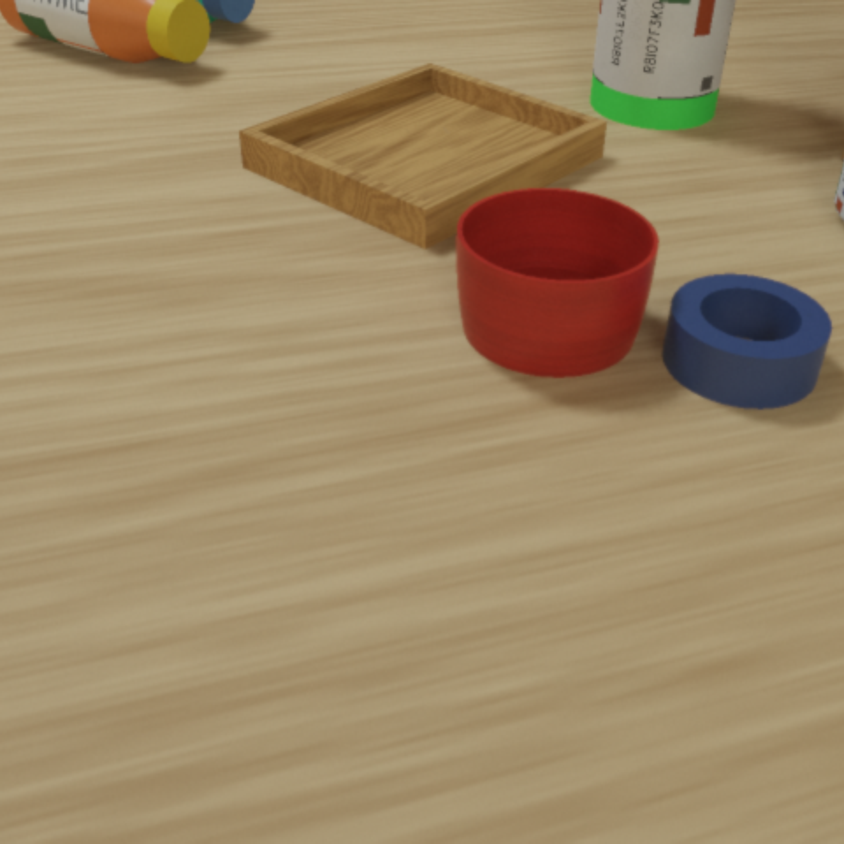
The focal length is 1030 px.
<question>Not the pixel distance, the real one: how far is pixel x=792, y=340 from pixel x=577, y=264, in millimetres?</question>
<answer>85 mm.</answer>
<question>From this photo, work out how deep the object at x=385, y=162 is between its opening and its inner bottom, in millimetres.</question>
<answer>11 mm.</answer>
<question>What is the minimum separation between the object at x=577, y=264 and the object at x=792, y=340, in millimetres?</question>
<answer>7 mm.</answer>
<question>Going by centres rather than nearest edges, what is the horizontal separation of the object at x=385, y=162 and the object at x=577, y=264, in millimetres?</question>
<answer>139 mm.</answer>
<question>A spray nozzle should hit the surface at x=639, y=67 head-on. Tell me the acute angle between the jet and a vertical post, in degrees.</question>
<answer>90 deg.</answer>
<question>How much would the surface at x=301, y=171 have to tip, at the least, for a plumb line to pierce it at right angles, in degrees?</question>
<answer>90 deg.</answer>
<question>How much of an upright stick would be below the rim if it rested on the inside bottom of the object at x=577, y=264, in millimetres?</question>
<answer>29 mm.</answer>
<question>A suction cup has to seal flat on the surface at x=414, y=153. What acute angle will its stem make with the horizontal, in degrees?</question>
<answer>90 deg.</answer>
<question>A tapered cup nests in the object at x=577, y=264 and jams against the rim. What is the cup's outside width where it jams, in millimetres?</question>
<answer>61 mm.</answer>
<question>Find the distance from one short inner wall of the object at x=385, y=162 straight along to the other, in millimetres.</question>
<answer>109 mm.</answer>
